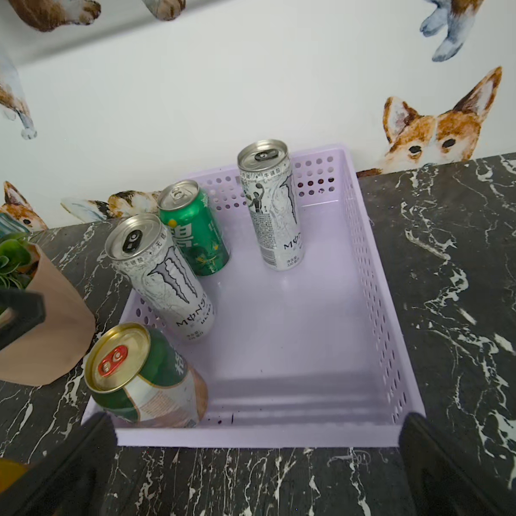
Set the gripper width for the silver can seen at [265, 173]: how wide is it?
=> roughly 5.2 centimetres
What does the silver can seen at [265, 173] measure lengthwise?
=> roughly 15.0 centimetres
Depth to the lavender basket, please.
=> roughly 29.0 centimetres
